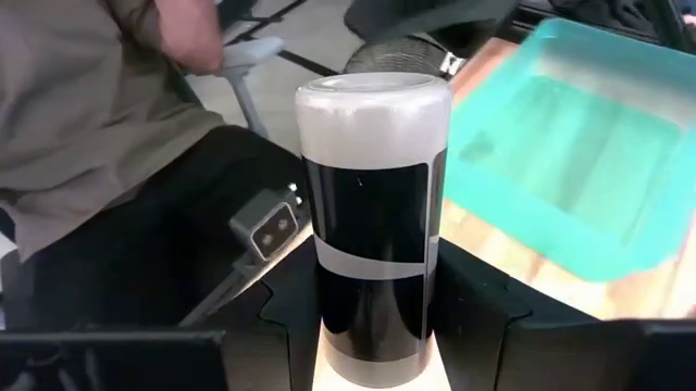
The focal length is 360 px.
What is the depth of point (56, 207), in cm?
53.7
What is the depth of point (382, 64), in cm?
108.6
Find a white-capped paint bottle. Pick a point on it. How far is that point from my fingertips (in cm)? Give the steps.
Where the fingertips would meet: at (382, 254), depth ≈ 10.9 cm
White-capped paint bottle: at (373, 212), depth ≈ 7.1 cm
Ahead = object depth - fingertip depth = 7.1 - 10.9 = -3.8 cm
Right of the fingertips ≈ -0.5 cm
Down from the fingertips ≈ -1.5 cm
Total distance = √(ahead² + right² + down²) = √((-3.8)² + (-0.5)² + (-1.5)²) = 4.1 cm
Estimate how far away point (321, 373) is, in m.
0.260
